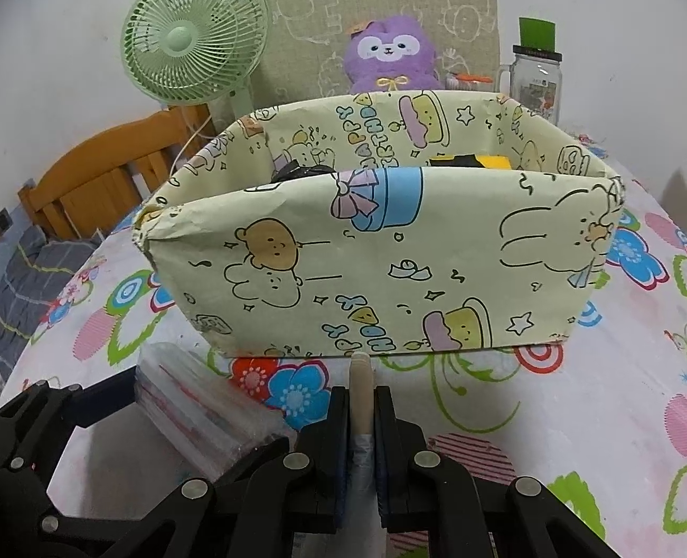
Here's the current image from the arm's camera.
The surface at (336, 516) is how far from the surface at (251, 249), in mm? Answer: Somewhere around 89 mm.
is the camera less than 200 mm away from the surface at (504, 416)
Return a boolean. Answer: true
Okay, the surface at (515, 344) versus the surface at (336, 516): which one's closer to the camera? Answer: Closer: the surface at (336, 516)
